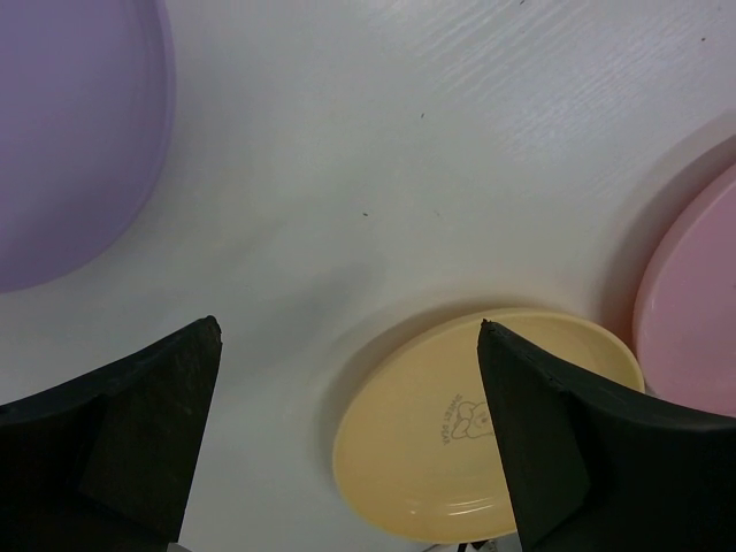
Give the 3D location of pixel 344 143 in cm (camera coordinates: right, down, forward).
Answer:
(-1.3, -6.0, 20.4)

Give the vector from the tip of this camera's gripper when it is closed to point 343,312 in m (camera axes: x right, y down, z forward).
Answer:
(-0.009, 0.001, 0.097)

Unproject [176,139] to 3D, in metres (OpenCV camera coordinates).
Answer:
(-0.085, -0.059, 0.193)

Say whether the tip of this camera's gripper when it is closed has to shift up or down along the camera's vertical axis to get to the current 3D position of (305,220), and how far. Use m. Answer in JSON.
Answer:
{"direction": "up", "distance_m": 0.046}

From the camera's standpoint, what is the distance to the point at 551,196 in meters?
0.230

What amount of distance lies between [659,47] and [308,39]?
0.518ft

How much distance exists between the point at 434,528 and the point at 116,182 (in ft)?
0.995

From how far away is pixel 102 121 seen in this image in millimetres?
184

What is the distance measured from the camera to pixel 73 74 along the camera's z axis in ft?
0.573

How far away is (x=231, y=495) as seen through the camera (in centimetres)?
30.4

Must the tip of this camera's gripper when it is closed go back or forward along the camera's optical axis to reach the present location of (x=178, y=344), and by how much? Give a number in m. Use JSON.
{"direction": "back", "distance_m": 0.032}

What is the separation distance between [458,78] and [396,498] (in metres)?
0.271

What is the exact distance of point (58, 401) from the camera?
3.14 inches

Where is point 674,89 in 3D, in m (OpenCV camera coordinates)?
(0.144, -0.089, 0.212)

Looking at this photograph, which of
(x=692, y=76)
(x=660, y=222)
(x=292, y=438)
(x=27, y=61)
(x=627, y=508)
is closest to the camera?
(x=627, y=508)

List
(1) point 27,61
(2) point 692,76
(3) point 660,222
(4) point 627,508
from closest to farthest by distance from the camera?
(4) point 627,508, (1) point 27,61, (2) point 692,76, (3) point 660,222

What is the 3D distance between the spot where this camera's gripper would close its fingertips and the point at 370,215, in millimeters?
87

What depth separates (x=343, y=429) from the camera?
0.265 m

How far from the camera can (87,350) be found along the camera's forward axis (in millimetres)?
236

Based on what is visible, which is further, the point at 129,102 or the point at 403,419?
the point at 403,419

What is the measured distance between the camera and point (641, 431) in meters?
0.062

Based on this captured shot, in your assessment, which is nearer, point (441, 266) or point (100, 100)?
point (100, 100)

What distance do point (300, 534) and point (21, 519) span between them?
1.020ft

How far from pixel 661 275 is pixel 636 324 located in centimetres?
3.1

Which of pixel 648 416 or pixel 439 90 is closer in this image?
pixel 648 416

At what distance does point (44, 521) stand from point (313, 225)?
16.5cm

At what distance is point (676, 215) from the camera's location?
246 millimetres
